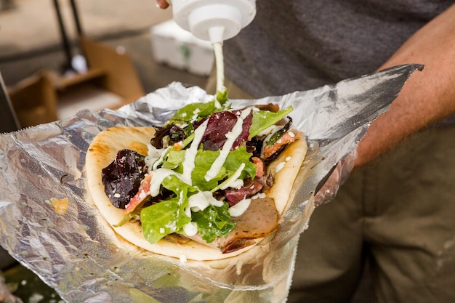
Teleop here, how wide is the gyros sandwich so I can set the jaws? approx. 17.0cm
Which one's nearer, the white styrofoam container or the pita bread? the pita bread
Tell me the distance between the sliced meat at pixel (x=248, y=227) and the pita bread at pixel (x=134, y=229). approx. 9.1cm
the depth at the sliced meat at pixel (x=248, y=227)? approx. 52.5cm
